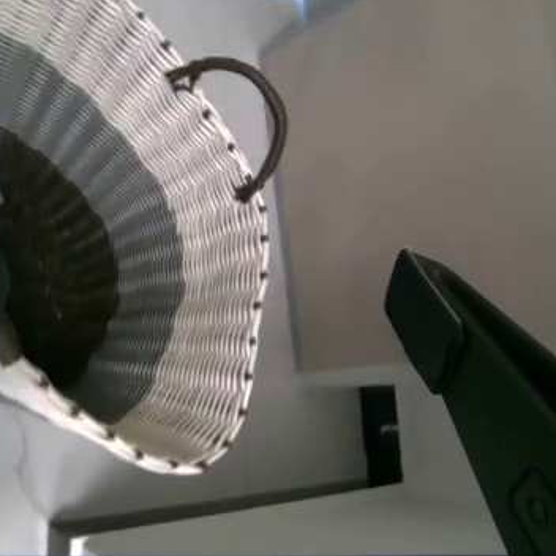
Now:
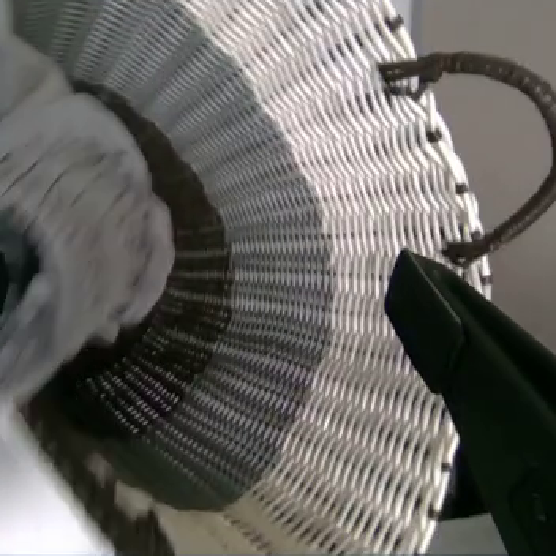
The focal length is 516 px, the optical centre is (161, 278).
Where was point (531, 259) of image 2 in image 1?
[375, 252]
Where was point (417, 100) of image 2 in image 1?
[191, 92]
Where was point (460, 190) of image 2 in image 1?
[230, 147]
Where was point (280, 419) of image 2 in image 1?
[153, 357]
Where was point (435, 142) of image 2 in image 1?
[208, 118]
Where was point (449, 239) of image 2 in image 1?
[236, 186]
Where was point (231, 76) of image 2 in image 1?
[84, 102]
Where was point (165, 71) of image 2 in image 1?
[40, 106]
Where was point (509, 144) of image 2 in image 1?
[344, 166]
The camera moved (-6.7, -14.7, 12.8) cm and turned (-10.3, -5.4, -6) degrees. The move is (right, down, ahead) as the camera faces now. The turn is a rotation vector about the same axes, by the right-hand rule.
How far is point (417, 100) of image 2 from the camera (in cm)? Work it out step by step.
Match in image 1: (191, 92)
Lens distortion: small
Without the rotation = (191, 92) rotated by (10.3, 5.4, 6) degrees = (272, -17)
Parallax in x = 272 - 417 = -145 px
Pixels from centre = 272 - 161 = 111 px
Depth = (focal length · move right - pixels from centre · move ahead) / parallax = (516 · (-6.7) - 111 · 12.8) / (-145) = (-3457.2 - 1420.8) / (-145) = -4878 / (-145) = 33.6 cm
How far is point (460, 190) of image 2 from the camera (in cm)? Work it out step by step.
Match in image 1: (230, 147)
Lens distortion: small
Without the rotation = (230, 147) rotated by (10.3, 5.4, 6) degrees = (306, 50)
Parallax in x = 306 - 460 = -154 px
Pixels from centre = 306 - 161 = 145 px
Depth = (focal length · move right - pixels from centre · move ahead) / parallax = (516 · (-6.7) - 145 · 12.8) / (-154) = (-3457.2 - 1856) / (-154) = -5313.2 / (-154) = 34.5 cm
